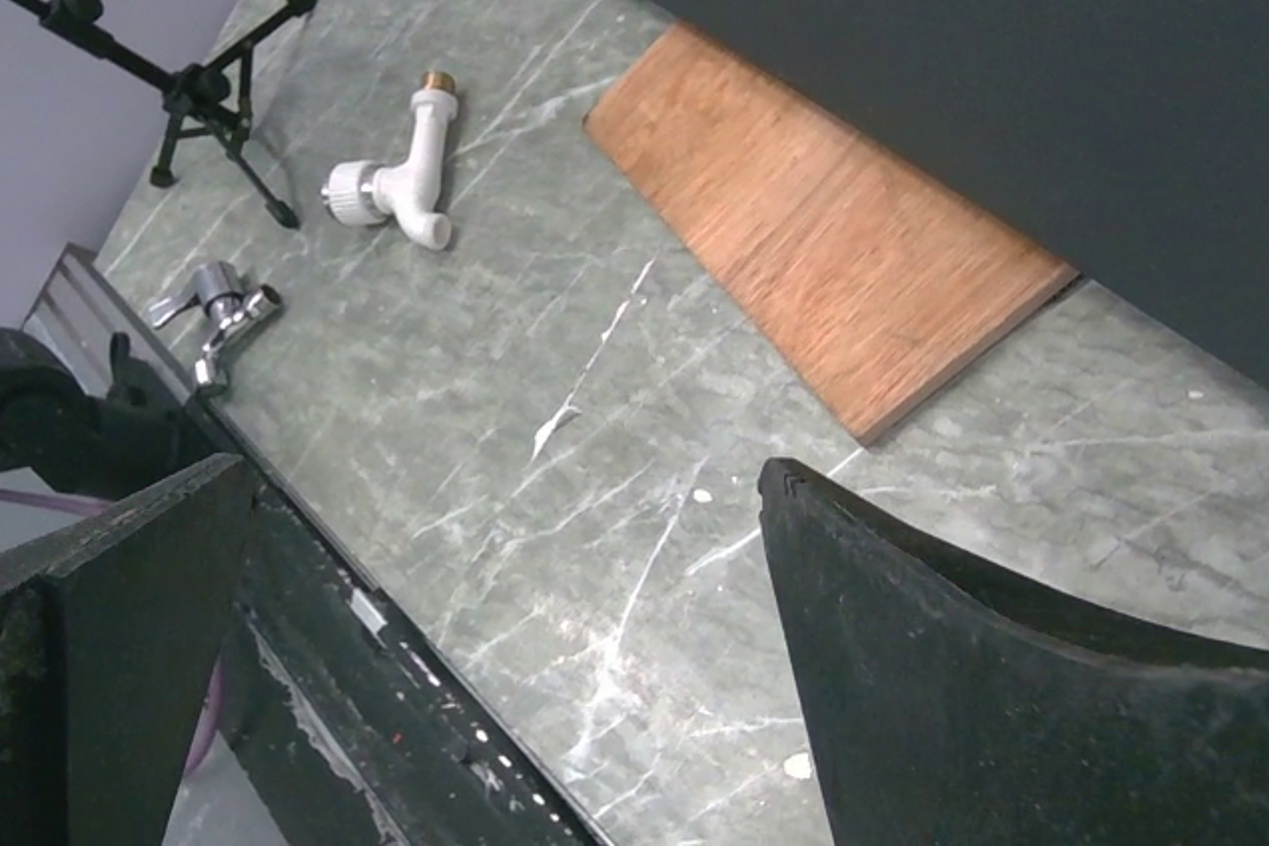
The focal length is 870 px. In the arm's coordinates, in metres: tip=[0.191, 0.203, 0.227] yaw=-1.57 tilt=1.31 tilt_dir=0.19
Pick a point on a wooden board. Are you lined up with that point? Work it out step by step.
Wooden board: at (874, 272)
Spot straight below the gripper: (862, 598)
Offset right in the picture: about 0.025 m
Offset up in the picture: about 0.118 m
Picture right, in the arm's axes = (cos(yaw), sin(yaw)) = (cos(-1.57), sin(-1.57)) = (0.001, -1.000)
Picture up, in the arm's axes = (-sin(yaw), cos(yaw)) = (1.000, 0.001)
Move = offset right * picture right + offset up * picture up = 0.025 * (0.001, -1.000) + 0.118 * (1.000, 0.001) = (0.118, -0.025) m
New position = tip + move = (0.191, 0.203) + (0.118, -0.025) = (0.309, 0.178) m
Length of the move = sqrt(0.118^2 + (-0.025)^2) = 0.121 m
Lined up (within 0.02 m)? 0.121 >= 0.02, so no
